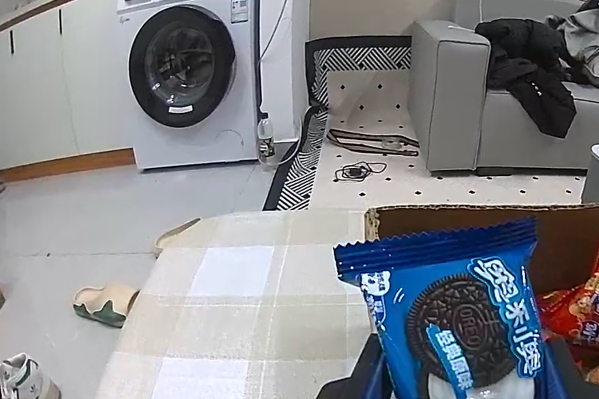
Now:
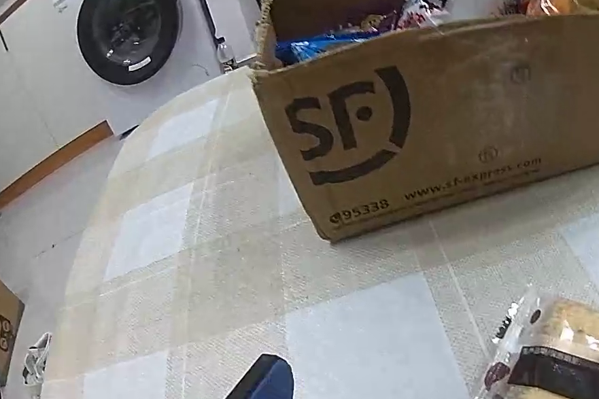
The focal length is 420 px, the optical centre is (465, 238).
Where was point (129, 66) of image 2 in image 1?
[171, 106]
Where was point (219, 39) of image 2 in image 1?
[263, 113]
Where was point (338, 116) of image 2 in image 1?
out of view
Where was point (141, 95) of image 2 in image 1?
[173, 139]
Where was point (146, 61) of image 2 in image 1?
[188, 109]
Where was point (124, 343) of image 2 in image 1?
out of view
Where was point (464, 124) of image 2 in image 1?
out of view
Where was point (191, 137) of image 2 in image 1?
[241, 287]
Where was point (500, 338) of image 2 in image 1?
out of view
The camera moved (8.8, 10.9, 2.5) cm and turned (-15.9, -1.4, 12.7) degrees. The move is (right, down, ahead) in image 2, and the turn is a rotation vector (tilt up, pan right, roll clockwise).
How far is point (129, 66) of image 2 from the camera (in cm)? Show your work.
Match in image 1: (171, 106)
Lens distortion: too large to triangulate
Depth ≈ 142.3 cm
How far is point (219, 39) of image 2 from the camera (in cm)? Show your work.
Match in image 1: (263, 113)
Lens distortion: too large to triangulate
Depth ≈ 162.1 cm
